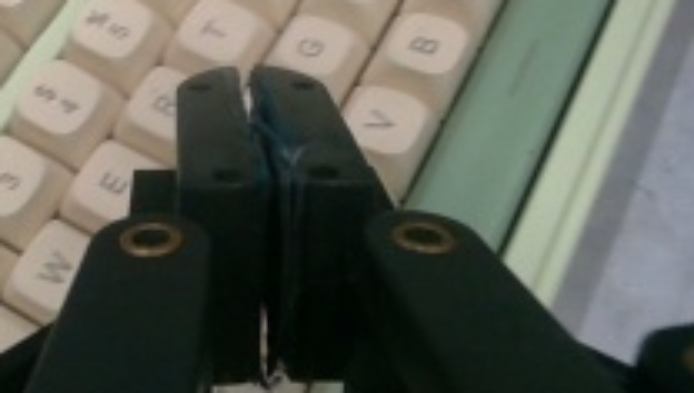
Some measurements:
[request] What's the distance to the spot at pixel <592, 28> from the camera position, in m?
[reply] 0.152
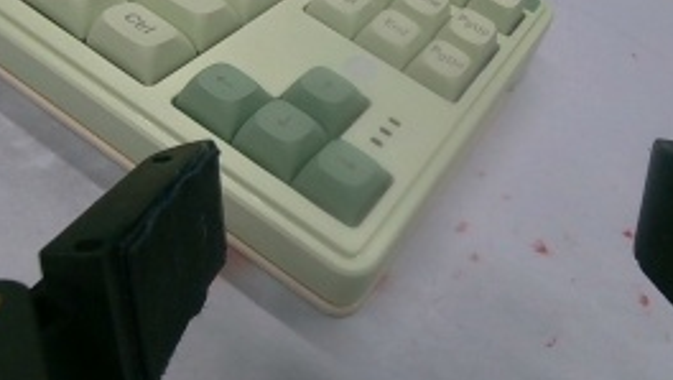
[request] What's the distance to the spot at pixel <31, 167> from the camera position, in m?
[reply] 0.150
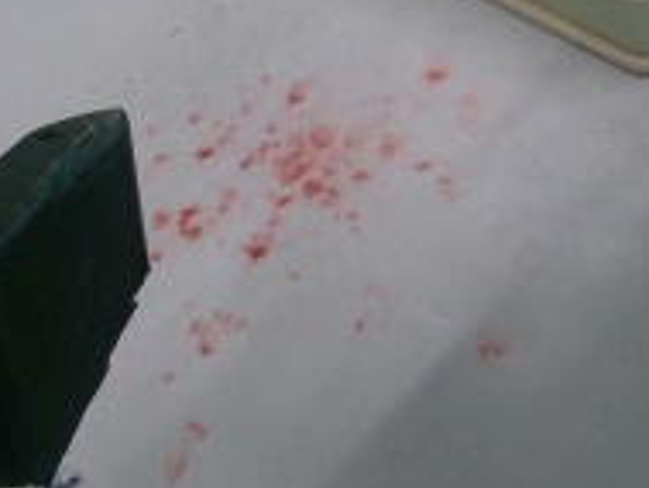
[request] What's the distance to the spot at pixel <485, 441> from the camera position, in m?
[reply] 0.116
